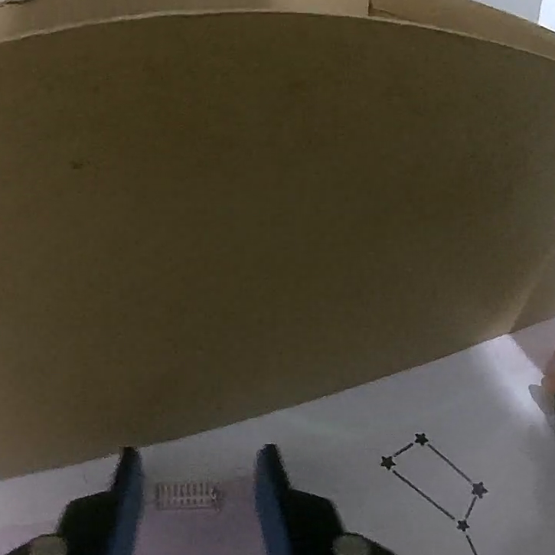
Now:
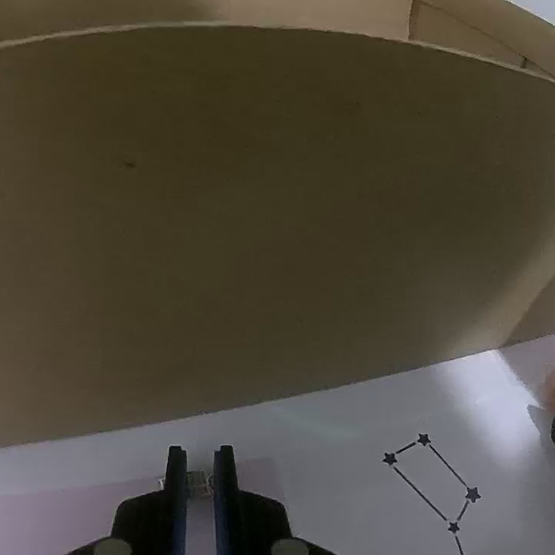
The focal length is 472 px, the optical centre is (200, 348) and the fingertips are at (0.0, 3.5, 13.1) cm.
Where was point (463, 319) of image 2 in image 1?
[452, 311]
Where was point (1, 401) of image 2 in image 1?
out of view
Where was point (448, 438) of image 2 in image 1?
[447, 435]
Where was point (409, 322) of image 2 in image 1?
[396, 318]
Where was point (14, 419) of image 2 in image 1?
out of view
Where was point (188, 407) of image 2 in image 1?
[184, 425]
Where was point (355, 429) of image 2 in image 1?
[351, 435]
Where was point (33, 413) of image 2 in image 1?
[18, 440]
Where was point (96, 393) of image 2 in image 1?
[78, 414]
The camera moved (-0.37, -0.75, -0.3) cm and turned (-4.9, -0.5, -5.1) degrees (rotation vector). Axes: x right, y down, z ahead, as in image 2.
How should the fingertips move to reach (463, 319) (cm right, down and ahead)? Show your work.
Same point in image 1: (452, 311)
Lens distortion: large, but it mostly cancels out here
Corrected for the turn = (452, 311) rotated by (4.9, 0.5, 5.1) degrees = (464, 293)
Disparity in y = 293 - 319 = -26 px
Pixels from centre = 293 - 348 = -55 px
Depth = (focal length * move down - pixels from centre * move ahead) / disparity = (472 * (-0.75) - (-55) * (-0.3)) / (-26) = (-354 - 16.5) / (-26) = -370.5 / (-26) = 14.2 cm
Right of the camera ≈ 8.9 cm
Down from the camera ≈ -1.0 cm
Offset = (right, down, depth) - fingertips = (8.9, -1.0, 14.2) - (0.0, 3.5, 13.1) = (8.9, -4.5, 1.1) cm
Between the fingers? no
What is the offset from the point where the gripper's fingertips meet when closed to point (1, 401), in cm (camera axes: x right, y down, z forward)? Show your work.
Same point in image 1: out of view, so can't triangulate
Depth by eye ≈ 11.5 cm
Right of the camera ≈ -5.2 cm
Down from the camera ≈ 1.4 cm
Offset = (right, down, depth) - fingertips = (-5.2, 1.4, 11.5) - (0.0, 3.5, 13.1) = (-5.2, -2.1, -1.6) cm
Between the fingers? no
